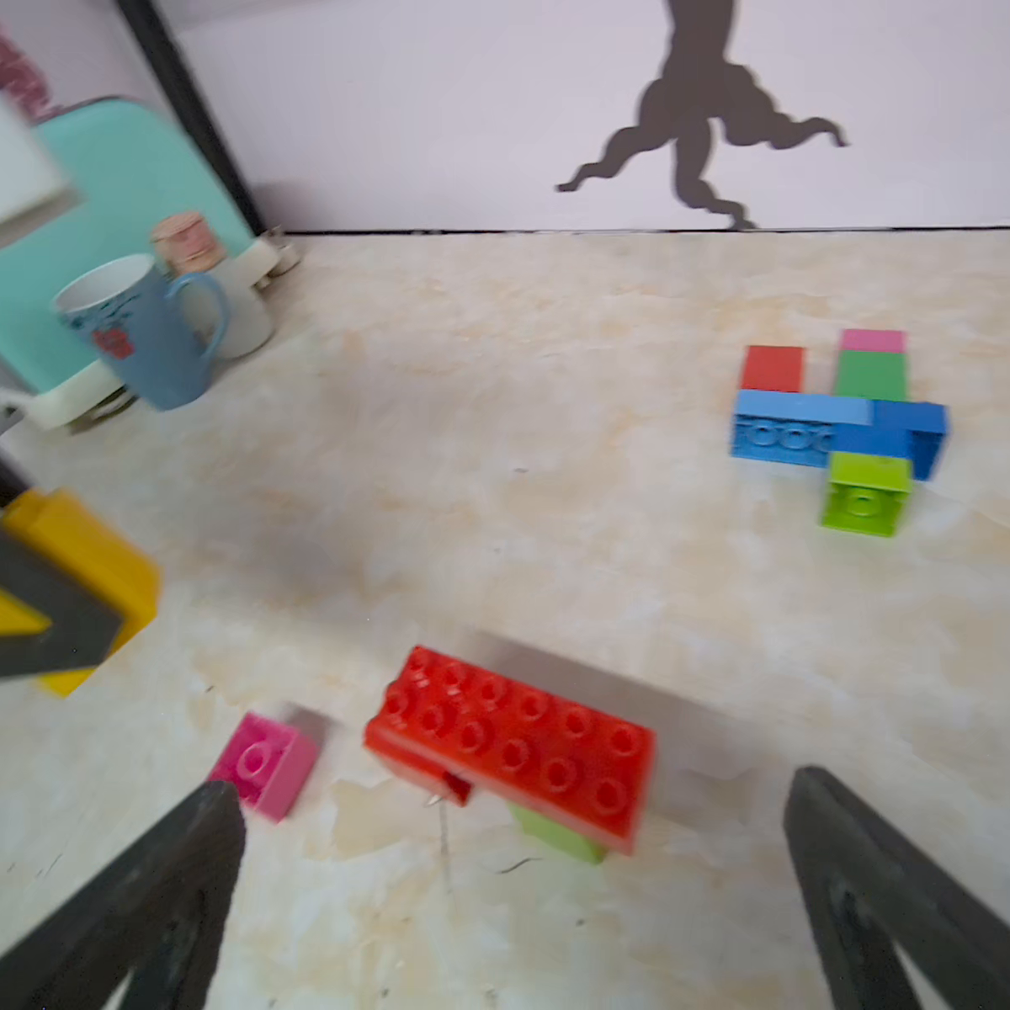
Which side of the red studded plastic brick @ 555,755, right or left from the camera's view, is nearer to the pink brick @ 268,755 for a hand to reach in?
Left

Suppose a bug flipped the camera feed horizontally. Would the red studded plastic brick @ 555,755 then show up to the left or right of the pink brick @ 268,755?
Left

